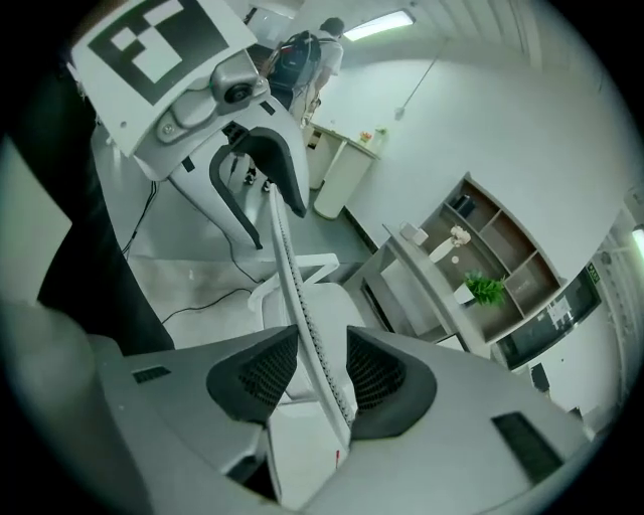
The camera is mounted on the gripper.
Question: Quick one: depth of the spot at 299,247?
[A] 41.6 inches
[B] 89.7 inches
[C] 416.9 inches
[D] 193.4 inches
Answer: [A]

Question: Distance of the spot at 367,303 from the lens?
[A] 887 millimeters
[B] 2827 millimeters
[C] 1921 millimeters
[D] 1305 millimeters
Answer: [D]

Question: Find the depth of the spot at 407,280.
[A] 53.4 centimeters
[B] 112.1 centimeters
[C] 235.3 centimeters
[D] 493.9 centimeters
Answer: [B]

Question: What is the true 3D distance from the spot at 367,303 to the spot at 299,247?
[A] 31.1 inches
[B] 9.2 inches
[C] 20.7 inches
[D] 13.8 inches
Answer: [A]

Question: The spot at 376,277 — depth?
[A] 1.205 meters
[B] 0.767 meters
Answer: [A]

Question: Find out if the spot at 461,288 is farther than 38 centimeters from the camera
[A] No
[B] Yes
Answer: [B]

